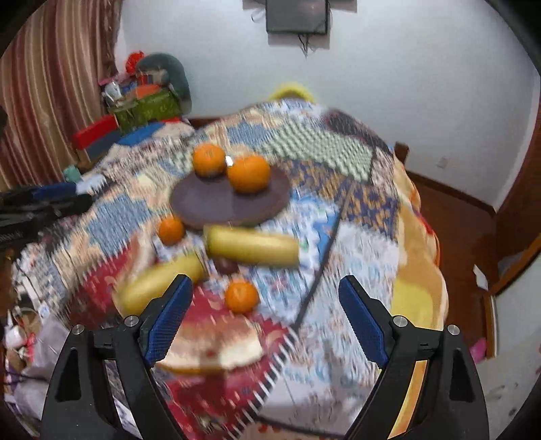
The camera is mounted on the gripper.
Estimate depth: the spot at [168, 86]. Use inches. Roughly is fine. Depth: 52 inches.
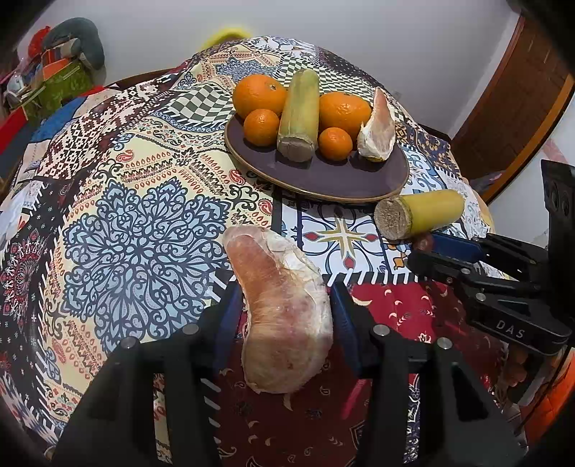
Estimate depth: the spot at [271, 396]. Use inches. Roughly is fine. Depth: 3 inches.
